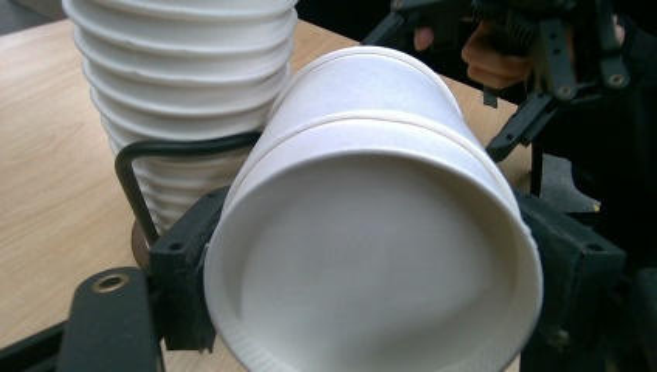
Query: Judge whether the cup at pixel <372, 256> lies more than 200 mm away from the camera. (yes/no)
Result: No
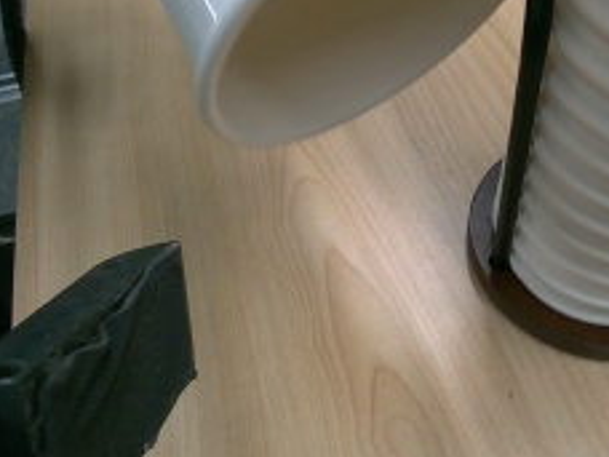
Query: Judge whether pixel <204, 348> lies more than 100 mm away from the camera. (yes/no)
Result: Yes
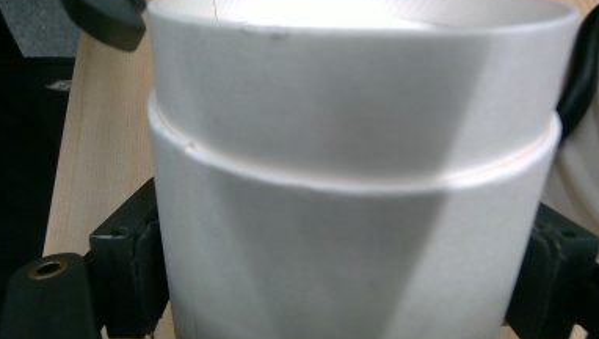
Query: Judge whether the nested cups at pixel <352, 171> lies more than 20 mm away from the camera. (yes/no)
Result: Yes
